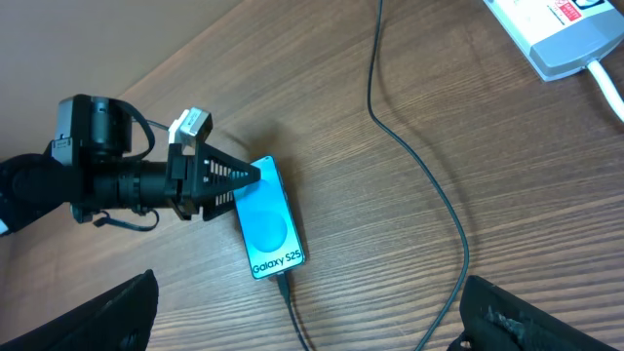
I'd like to know how much farther pixel column 248, row 114 is than pixel column 85, row 109 from where the camera is. Give it in mm.
155 millimetres
Tell me the distance between pixel column 493, row 65 and pixel column 331, row 209. Give it in mm.
226 millimetres
What's the straight distance from pixel column 122, row 181 over to pixel column 248, row 114? Give it in mm.
208 millimetres
From the viewpoint of this shot, is pixel column 331, row 209 under 700 millimetres away? (Y/N)
Y
What's the range from the camera to pixel column 122, row 181? Give it in mm.
341 millimetres
